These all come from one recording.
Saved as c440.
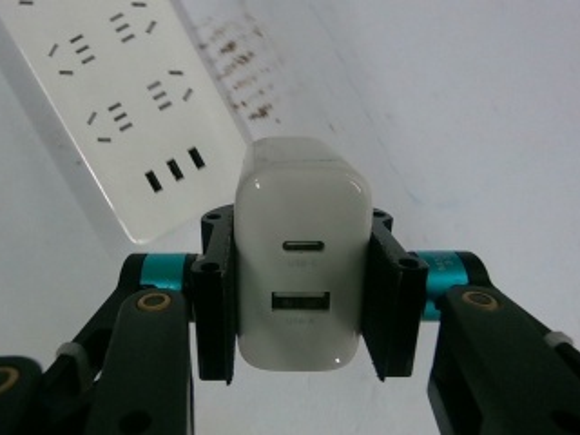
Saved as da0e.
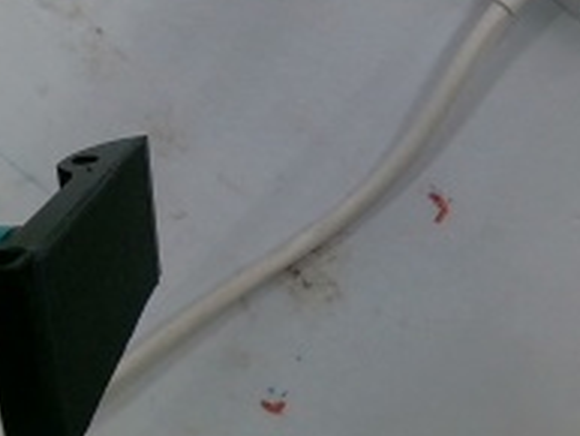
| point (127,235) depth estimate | 3.9 inches. |
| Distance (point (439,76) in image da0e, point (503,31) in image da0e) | 1.1 inches. |
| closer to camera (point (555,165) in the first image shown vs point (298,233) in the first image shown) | Point (298,233) in the first image shown. |
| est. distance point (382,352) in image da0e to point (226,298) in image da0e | 2.4 inches. |
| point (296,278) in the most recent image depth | 9.5 inches. |
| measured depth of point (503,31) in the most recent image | 8.7 inches. |
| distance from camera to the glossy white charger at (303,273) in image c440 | 3.6 inches. |
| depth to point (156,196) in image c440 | 8.6 inches. |
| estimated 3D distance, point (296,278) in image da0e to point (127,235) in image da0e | 5.7 inches. |
